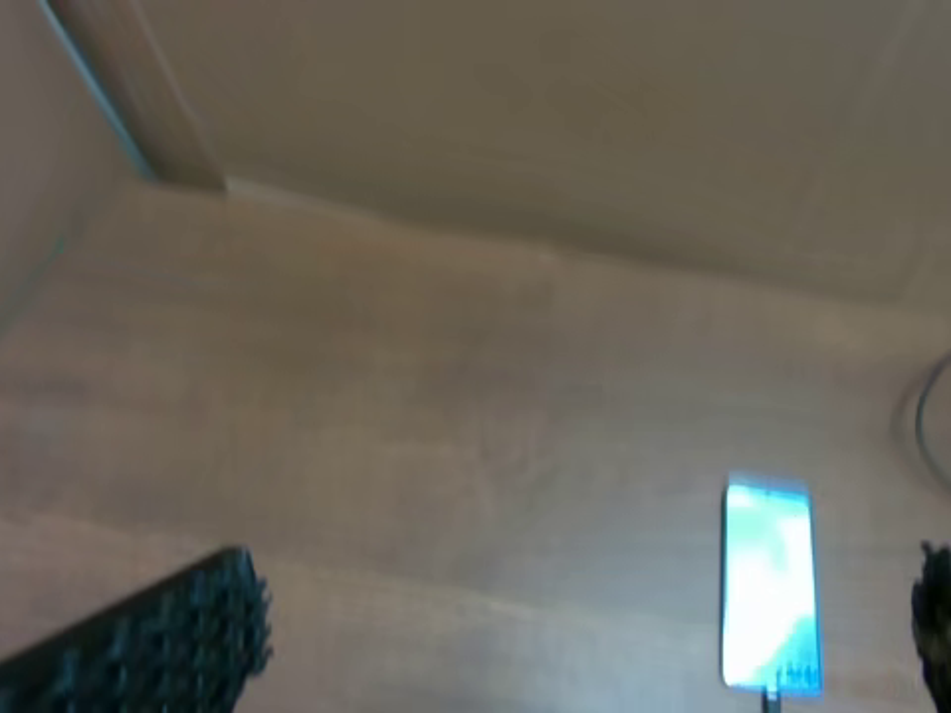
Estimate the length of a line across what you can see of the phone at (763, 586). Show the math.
Actual span: about 7.5 cm
Edge pixels: (724, 586), (815, 586)
Apparent span = 815 - 724 = 91 px
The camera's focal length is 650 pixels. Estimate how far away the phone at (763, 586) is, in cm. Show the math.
Depth = focal length * actual span / apparent span = 650 * 7.5 / 91 = 53.6 cm
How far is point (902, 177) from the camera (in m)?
0.582
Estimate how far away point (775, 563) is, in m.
0.530
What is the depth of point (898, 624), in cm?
51.7
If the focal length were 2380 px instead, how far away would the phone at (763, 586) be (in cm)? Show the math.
Depth = focal length * actual span / apparent span = 2380 * 7.5 / 91 = 196.2 cm
